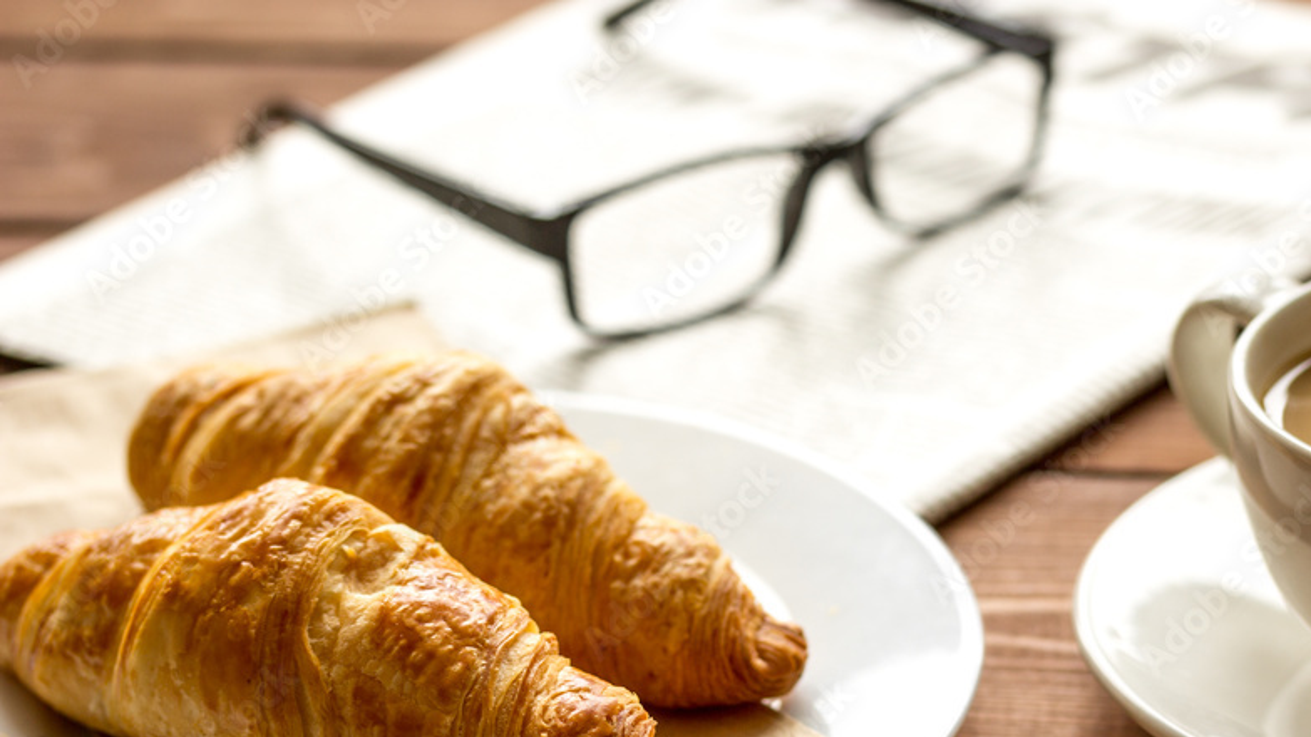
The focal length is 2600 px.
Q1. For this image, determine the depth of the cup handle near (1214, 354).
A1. Depth: 52.6 centimetres.

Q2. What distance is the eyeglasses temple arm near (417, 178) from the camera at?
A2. 68.9 centimetres from the camera.

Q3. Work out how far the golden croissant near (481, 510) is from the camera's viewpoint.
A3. Close to 50.0 centimetres.

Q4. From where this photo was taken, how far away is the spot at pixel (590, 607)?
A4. 50.0 centimetres, roughly.

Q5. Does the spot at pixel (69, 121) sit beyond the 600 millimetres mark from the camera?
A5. Yes.

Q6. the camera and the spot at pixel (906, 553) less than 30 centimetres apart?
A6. No.

